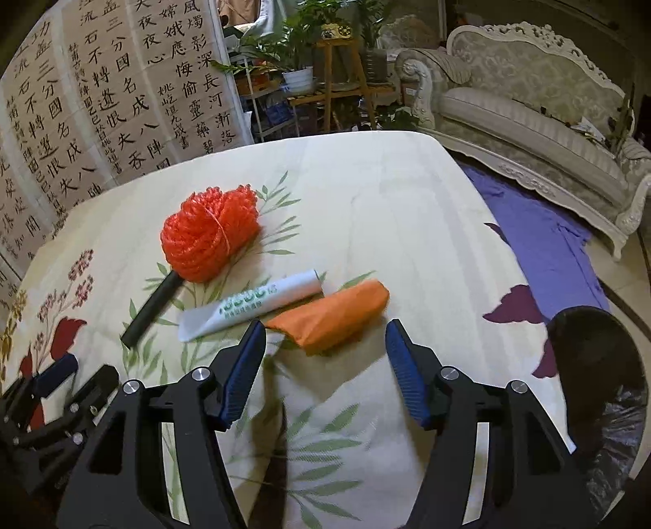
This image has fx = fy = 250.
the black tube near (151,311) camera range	141mm.
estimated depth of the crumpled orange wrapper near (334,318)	107mm.
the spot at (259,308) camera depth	132mm.
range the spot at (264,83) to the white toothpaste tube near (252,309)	1430mm.
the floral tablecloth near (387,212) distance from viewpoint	183mm.
